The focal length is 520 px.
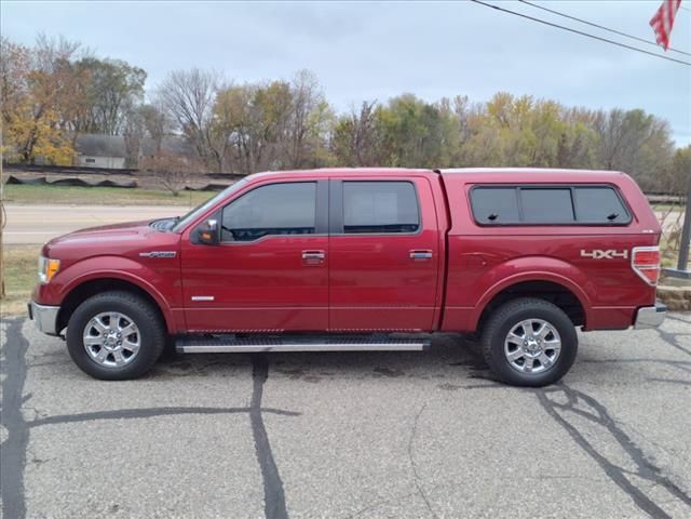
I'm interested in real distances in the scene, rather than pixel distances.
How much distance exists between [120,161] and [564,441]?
226 feet

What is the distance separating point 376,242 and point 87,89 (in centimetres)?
6294

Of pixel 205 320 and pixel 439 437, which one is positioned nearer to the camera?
pixel 439 437

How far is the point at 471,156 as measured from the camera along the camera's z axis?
112 ft

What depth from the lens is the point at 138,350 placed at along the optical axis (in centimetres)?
464

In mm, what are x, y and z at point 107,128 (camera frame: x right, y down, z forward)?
(-32456, -17884, 70875)

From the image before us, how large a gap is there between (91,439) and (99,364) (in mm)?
1147

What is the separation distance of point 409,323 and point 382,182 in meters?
1.32

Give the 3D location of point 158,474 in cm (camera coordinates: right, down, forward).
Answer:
(-115, 132, 321)

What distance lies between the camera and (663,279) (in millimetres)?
9016

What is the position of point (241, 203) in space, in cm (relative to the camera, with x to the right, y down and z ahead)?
(-94, -50, 468)

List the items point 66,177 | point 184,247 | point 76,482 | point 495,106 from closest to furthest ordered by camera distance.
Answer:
point 76,482 → point 184,247 → point 66,177 → point 495,106

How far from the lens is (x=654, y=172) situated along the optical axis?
38219mm

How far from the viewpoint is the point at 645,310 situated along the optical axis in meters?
4.72

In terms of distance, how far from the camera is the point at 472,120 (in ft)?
171

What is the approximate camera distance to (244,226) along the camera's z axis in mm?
4645

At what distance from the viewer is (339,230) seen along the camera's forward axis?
4617 mm

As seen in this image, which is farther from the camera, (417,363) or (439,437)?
(417,363)

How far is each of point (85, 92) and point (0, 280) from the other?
52.5 m

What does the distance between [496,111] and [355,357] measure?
55.9m

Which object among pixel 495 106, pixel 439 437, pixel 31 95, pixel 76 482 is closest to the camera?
pixel 76 482

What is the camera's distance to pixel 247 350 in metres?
4.57

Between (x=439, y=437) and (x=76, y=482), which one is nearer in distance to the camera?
(x=76, y=482)
